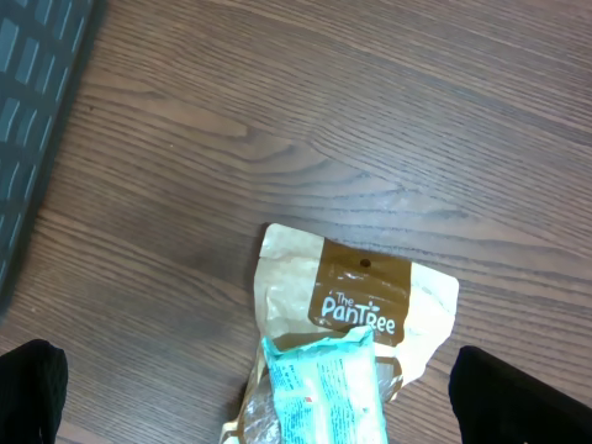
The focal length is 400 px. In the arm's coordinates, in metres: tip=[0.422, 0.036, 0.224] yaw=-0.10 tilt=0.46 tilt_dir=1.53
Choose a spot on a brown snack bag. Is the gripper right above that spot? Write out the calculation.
Brown snack bag: at (332, 287)
Where the gripper would land: (258, 268)
Gap right in the picture ≈ 0.052 m
Gap up in the picture ≈ -0.012 m
Picture right, in the arm's axes = (cos(yaw), sin(yaw)) = (cos(-0.10), sin(-0.10)) = (0.995, -0.100)
Picture up, in the arm's axes = (-sin(yaw), cos(yaw)) = (0.100, 0.995)
Move = gap right × picture right + gap up × picture up = 0.052 × (0.995, -0.100) + (-0.012) × (0.100, 0.995) = (0.051, -0.017) m
Goal = tip + move = (0.422, 0.036) + (0.051, -0.017) = (0.473, 0.019) m
Length of the move = √(0.051² + (-0.017)²) = 0.054 m
Lined up (within 0.02 m)? 0.054 ≥ 0.02, so no
